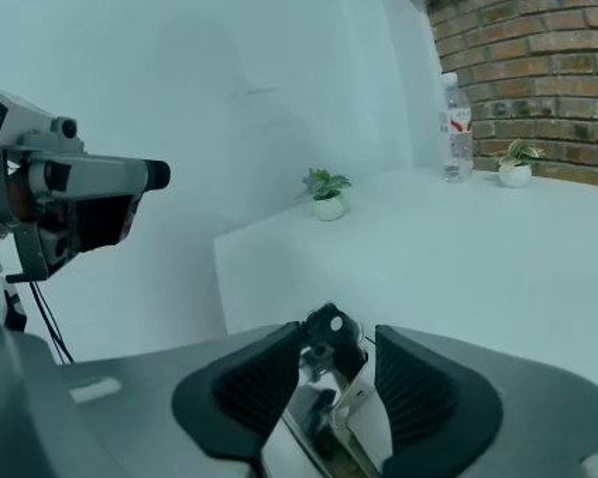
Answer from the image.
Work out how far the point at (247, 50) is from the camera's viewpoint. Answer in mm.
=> 445mm
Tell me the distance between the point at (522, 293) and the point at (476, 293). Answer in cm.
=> 4.2cm
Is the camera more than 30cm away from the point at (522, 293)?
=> no
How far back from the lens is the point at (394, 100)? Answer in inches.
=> 20.6in
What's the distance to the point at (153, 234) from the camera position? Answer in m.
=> 0.500m
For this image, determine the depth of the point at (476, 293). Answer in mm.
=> 144mm
